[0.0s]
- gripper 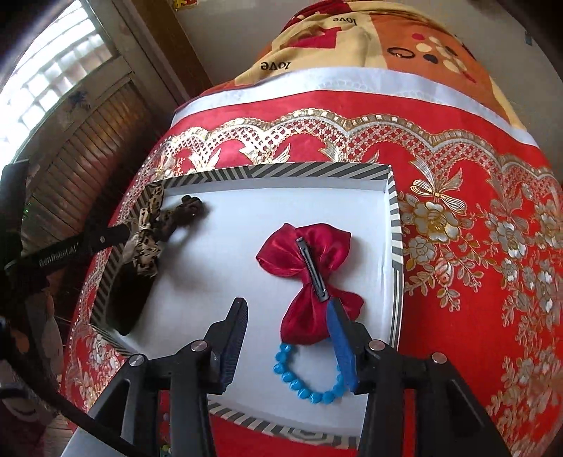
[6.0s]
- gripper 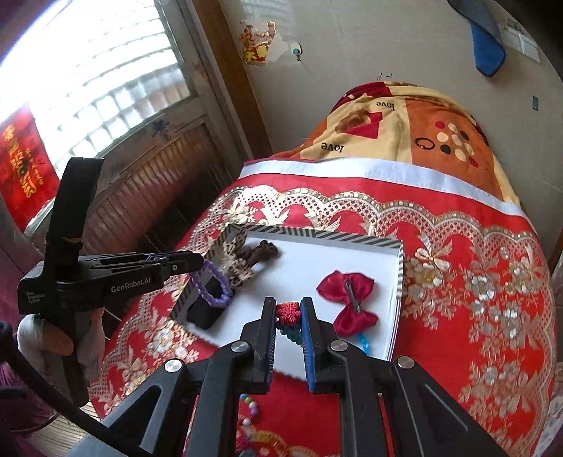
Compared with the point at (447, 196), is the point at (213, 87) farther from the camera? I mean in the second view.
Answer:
yep
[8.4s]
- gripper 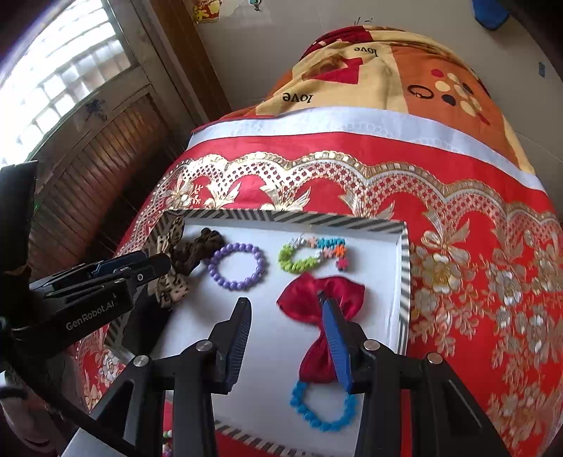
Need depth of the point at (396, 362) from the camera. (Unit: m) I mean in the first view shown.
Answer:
Roughly 0.064 m.
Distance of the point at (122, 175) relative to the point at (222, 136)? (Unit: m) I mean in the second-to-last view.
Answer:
Approximately 0.383 m.
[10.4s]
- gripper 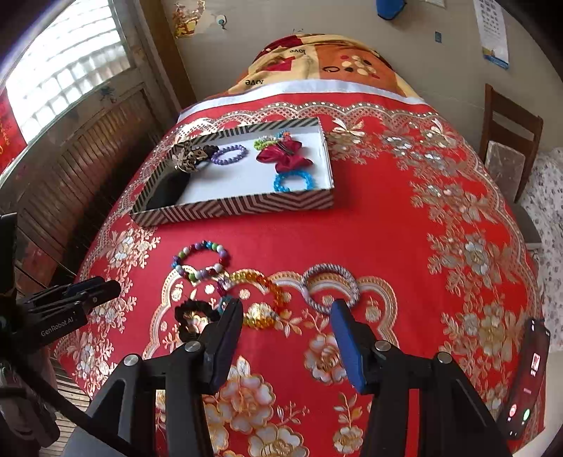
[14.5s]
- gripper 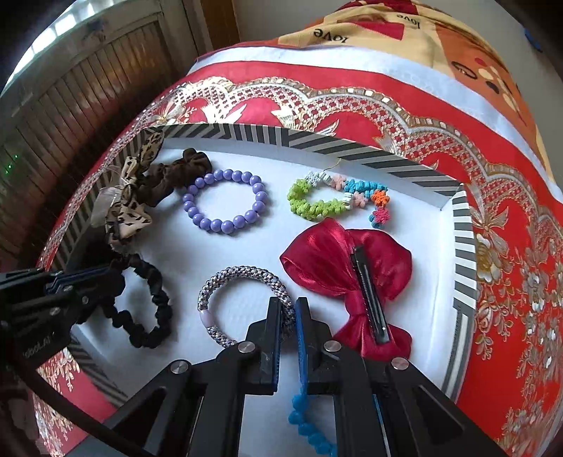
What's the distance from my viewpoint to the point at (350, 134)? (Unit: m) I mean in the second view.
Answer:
It's about 0.431 m away.
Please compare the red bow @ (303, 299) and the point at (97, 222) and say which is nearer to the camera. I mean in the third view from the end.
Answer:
The red bow @ (303, 299) sits closer.
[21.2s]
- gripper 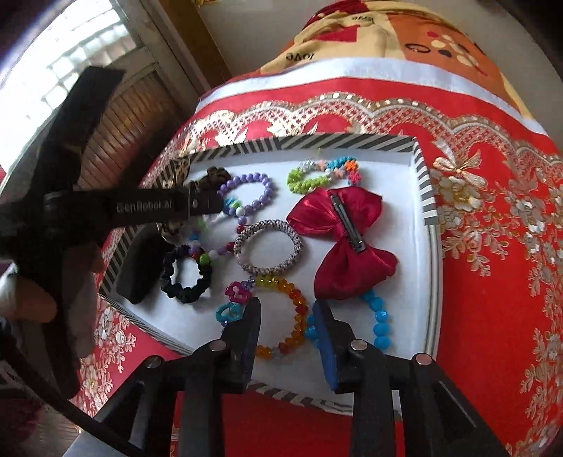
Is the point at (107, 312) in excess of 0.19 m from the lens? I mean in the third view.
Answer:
nope
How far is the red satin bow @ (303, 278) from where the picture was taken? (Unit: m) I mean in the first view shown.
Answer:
It's about 0.169 m away.
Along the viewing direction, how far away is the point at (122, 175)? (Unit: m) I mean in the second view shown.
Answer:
Roughly 0.416 m from the viewpoint.
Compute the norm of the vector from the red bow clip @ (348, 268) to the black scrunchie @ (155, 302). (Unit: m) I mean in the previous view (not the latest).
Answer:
About 0.127 m apart.
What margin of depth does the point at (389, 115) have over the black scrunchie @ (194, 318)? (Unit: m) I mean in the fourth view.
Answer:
That's about 0.156 m.
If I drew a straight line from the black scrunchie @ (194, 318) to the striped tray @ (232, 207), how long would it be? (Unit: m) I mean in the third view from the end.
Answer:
0.149 m
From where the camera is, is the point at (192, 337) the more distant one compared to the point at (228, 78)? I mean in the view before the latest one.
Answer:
nope
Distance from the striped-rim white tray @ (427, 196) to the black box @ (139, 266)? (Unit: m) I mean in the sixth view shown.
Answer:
Estimated: 0.275 m.
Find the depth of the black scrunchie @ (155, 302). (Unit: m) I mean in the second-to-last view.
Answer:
I'd estimate 0.126 m.
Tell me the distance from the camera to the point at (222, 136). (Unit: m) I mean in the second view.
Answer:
0.672 m.
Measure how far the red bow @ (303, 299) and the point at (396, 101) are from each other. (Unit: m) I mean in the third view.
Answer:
0.314 m
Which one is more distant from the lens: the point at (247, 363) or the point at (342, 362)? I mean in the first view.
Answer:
Looks like the point at (247, 363).
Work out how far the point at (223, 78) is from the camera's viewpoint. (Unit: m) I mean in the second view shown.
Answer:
0.557 m.
